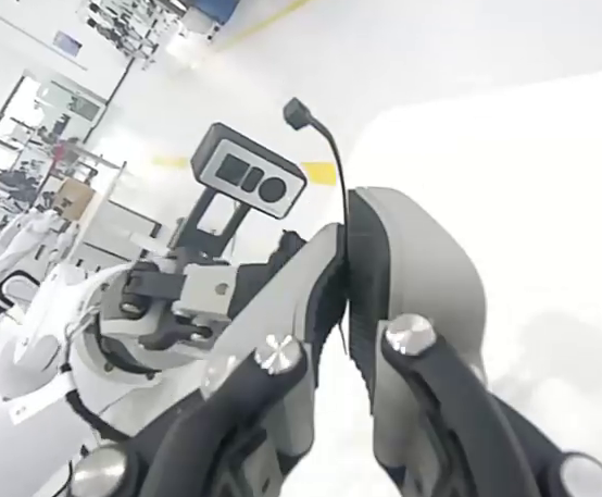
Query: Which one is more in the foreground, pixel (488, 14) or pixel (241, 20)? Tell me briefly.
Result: Pixel (488, 14).
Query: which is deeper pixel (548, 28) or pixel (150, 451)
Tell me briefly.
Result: Pixel (548, 28) is further.
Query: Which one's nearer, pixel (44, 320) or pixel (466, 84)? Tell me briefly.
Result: That's pixel (44, 320).
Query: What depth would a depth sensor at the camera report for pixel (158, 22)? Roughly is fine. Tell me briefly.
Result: Pixel (158, 22) sits about 6.0 m away.
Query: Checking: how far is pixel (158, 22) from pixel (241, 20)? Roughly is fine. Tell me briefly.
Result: About 1.7 m, straight-line.
